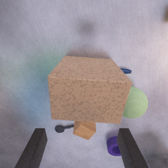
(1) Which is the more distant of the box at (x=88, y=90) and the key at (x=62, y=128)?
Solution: key
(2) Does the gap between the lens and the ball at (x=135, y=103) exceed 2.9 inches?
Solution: Yes
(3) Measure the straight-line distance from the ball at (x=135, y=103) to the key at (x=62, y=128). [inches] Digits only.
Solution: 7.1
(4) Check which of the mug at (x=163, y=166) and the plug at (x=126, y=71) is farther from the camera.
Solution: mug
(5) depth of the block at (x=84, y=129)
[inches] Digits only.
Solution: 8.0
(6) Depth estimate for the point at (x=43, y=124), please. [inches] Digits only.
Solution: 10.1
